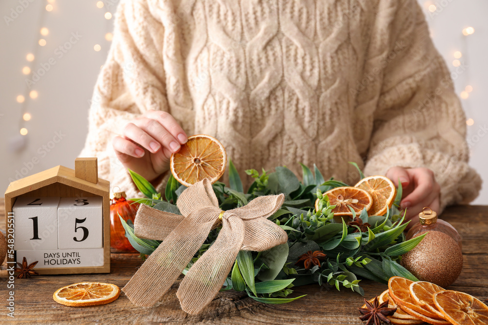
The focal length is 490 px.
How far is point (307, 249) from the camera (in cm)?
52.7
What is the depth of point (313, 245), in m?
0.528
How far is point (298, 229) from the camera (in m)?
0.537
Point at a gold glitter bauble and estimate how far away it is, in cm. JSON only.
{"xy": [435, 259], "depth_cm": 51.8}
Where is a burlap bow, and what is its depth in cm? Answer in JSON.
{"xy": [192, 238], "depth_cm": 50.1}
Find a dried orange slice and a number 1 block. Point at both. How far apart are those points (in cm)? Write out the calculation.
Dried orange slice: at (87, 294), depth ≈ 50.0 cm
Number 1 block: at (35, 223), depth ≈ 55.2 cm
Offset across the image ≈ 10.0 cm
Depth offset = 55.2 - 50.0 = 5.2 cm
Total distance = sqrt(offset across the image^2 + depth offset^2) = sqrt(10.0^2 + 5.2^2) = 11.3 cm
